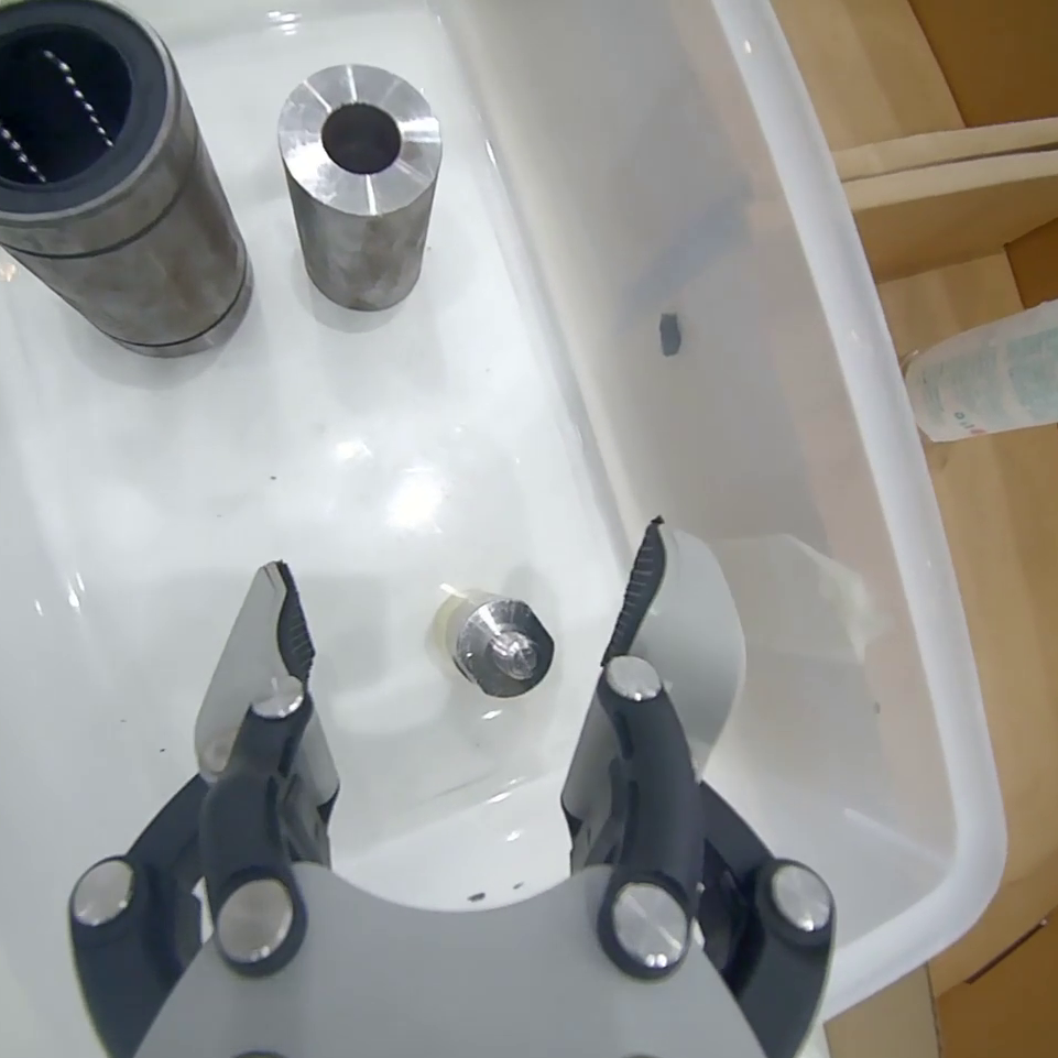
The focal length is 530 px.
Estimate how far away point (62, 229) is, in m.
0.095
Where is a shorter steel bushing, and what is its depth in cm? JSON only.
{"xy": [357, 206], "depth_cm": 12.1}
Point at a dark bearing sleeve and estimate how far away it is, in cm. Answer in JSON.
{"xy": [84, 188], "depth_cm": 9.3}
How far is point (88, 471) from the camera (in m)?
0.158
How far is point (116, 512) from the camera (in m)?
0.159
